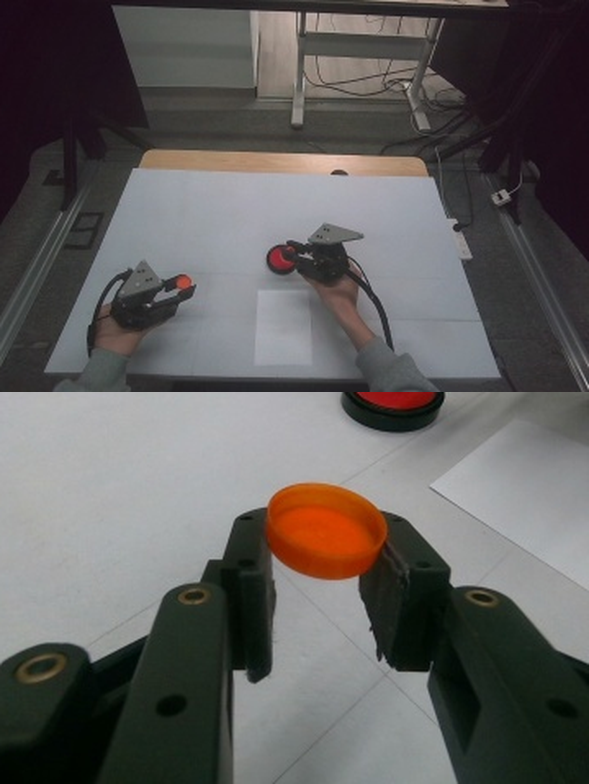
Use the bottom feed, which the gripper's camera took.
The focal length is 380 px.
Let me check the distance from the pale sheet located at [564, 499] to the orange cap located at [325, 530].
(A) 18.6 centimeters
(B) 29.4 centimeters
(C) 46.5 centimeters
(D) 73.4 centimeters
A
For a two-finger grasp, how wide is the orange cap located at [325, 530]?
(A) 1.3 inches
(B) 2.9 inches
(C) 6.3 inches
A
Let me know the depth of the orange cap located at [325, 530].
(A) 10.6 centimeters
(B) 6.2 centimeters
A
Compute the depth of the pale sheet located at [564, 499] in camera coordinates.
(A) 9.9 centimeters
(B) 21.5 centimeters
B
